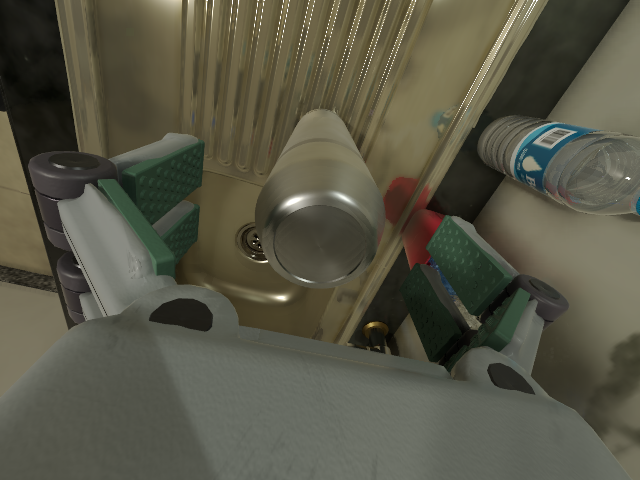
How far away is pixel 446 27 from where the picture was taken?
27.5 centimetres

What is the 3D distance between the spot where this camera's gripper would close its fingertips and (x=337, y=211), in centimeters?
2.5

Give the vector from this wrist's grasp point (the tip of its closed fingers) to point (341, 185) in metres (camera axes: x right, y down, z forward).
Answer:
(0.010, -0.016, -0.022)

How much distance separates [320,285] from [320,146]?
71 mm

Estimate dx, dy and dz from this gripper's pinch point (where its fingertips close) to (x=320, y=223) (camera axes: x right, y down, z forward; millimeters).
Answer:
(1, -1, -20)

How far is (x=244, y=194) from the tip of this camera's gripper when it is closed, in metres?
0.480

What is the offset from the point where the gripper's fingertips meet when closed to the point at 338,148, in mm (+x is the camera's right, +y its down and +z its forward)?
(11, -42, 9)

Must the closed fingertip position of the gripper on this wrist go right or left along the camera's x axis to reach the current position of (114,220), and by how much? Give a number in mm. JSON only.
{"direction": "left", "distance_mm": 40}

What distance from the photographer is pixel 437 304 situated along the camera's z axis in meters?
0.116

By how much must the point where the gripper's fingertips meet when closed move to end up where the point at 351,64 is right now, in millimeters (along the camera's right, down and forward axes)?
(36, -188, 161)

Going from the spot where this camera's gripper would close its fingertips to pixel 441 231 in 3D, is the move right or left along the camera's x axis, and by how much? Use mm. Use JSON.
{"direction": "right", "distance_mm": 59}

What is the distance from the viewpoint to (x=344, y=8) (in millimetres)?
265

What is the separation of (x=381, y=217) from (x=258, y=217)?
0.057 m

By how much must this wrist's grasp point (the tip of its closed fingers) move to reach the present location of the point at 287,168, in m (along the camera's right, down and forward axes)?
(-0.014, -0.026, -0.012)

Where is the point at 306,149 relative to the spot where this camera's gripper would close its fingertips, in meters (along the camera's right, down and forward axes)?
(-0.006, -0.040, 0.004)

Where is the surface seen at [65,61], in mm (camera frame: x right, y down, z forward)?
(-281, -197, 288)

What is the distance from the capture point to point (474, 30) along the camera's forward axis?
0.276m

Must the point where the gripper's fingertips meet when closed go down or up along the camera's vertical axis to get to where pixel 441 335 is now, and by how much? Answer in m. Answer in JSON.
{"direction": "down", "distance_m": 0.046}

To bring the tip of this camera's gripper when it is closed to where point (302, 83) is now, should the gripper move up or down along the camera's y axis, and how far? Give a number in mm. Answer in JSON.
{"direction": "up", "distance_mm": 173}

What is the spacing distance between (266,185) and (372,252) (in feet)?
0.189
